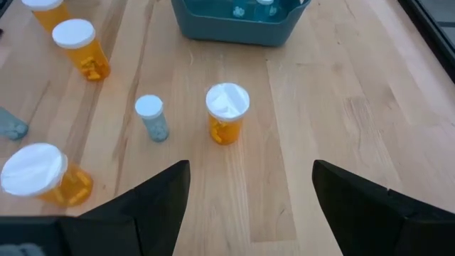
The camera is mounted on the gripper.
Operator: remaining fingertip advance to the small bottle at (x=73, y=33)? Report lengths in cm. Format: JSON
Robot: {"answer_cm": 19.1}
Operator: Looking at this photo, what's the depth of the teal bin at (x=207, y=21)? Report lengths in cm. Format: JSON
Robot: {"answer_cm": 32.7}
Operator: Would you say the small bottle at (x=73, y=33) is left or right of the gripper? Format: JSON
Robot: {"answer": "left"}
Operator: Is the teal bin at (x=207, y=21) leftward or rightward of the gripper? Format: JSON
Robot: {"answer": "left"}
